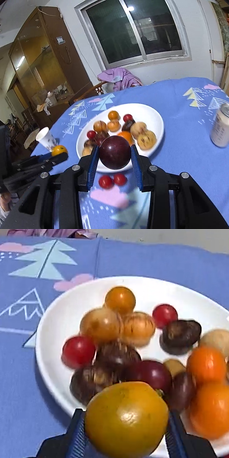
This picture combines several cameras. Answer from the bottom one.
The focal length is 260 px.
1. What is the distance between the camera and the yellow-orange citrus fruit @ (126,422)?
10.1 centimetres
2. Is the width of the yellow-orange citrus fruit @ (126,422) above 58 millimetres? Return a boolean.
false
